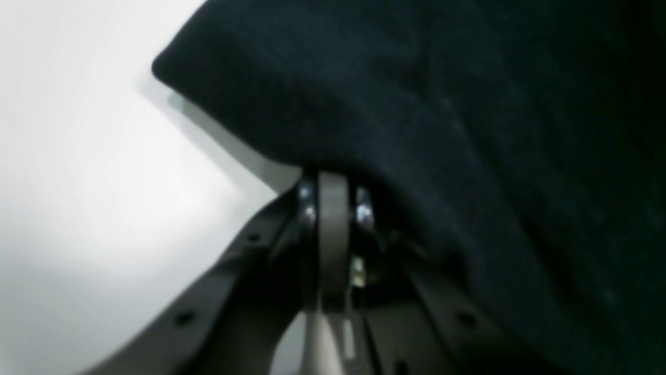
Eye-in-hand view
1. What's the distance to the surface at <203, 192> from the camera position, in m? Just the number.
0.132
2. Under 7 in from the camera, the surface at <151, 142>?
Yes
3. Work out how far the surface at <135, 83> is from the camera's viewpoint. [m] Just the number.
0.133
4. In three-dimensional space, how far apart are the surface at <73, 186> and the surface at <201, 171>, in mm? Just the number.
48
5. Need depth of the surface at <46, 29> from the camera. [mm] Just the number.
132
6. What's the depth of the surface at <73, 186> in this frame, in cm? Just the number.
13.1
